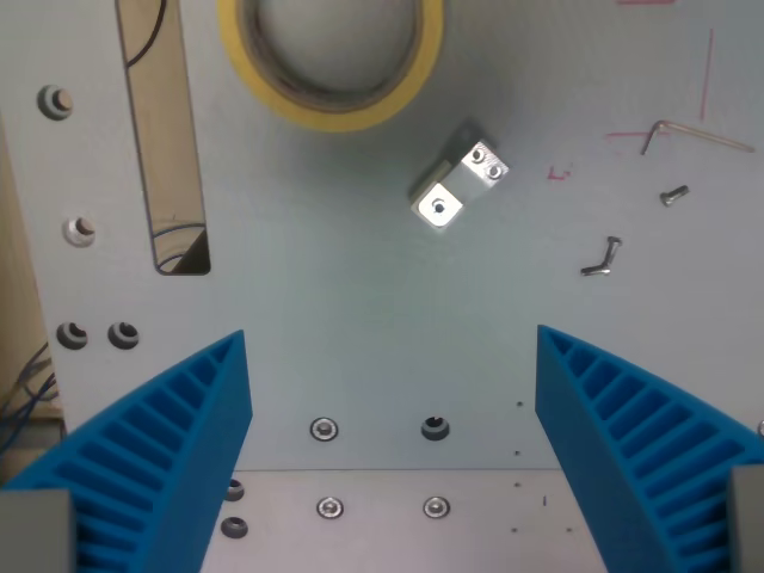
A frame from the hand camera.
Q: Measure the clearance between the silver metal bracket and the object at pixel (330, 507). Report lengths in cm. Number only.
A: 20
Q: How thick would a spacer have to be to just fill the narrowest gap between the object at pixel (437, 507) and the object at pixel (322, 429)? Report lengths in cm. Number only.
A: 8
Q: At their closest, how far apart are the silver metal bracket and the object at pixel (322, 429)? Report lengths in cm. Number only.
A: 15
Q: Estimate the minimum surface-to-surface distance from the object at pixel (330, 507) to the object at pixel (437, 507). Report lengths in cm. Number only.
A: 5
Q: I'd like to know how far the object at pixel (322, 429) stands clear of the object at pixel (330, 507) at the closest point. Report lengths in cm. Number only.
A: 4
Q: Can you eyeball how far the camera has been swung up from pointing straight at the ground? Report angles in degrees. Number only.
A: 22
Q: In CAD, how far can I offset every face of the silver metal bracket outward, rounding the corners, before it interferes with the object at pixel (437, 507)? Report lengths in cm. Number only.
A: 19
